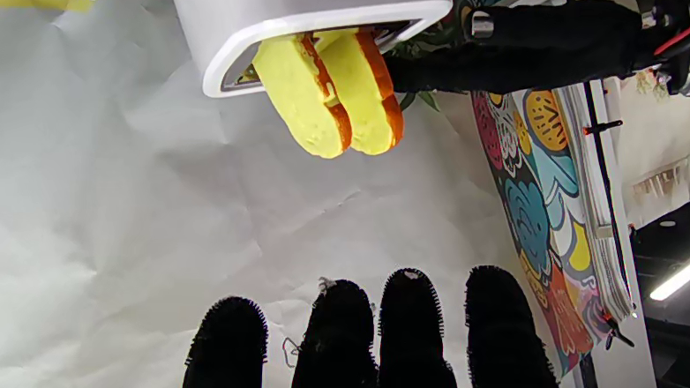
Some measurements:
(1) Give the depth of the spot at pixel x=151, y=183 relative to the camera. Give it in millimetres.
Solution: 914 mm
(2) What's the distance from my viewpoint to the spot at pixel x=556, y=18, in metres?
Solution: 0.291 m
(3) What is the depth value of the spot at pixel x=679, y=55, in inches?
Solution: 10.9 in
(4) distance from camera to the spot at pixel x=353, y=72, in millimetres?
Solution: 313 mm
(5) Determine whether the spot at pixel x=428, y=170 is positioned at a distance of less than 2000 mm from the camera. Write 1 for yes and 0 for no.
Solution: 1
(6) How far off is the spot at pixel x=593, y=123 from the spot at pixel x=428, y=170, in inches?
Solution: 23.1 in
